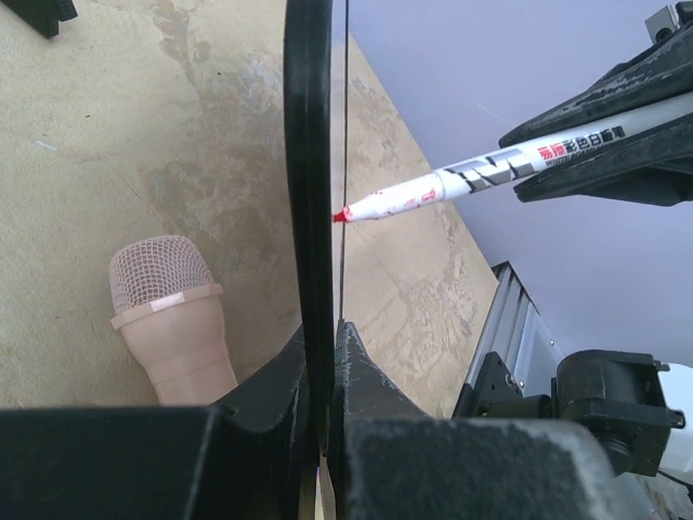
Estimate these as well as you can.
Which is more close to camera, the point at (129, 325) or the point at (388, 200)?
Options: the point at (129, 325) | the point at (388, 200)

the point at (388, 200)

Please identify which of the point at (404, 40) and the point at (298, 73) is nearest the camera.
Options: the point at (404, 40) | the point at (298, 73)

the point at (298, 73)

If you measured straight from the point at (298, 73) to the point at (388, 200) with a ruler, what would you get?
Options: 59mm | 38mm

59mm

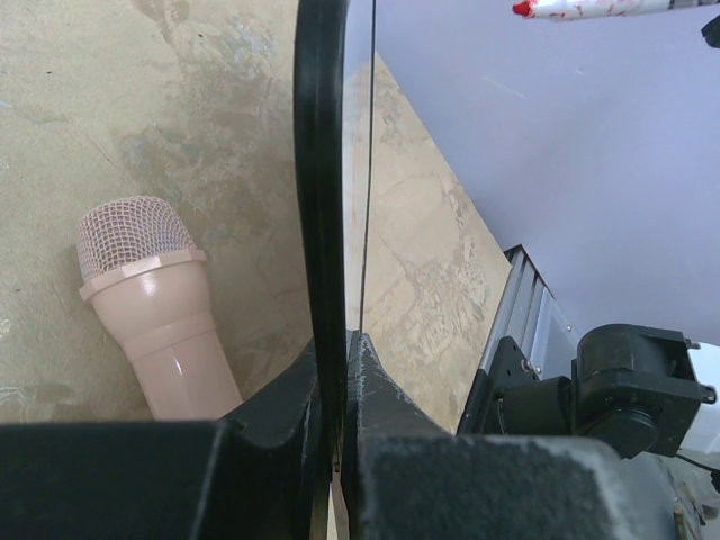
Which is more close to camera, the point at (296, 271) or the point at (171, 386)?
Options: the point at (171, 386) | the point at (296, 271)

the point at (171, 386)

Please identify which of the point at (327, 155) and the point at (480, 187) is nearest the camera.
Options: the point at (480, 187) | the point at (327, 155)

the point at (327, 155)

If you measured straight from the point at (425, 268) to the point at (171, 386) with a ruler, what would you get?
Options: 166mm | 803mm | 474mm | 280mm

280mm

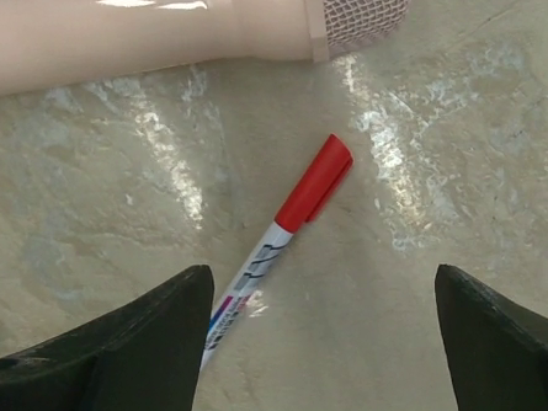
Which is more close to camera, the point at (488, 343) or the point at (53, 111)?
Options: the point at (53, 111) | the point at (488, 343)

the point at (488, 343)

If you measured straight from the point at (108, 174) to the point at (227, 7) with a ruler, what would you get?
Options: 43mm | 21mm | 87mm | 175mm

87mm

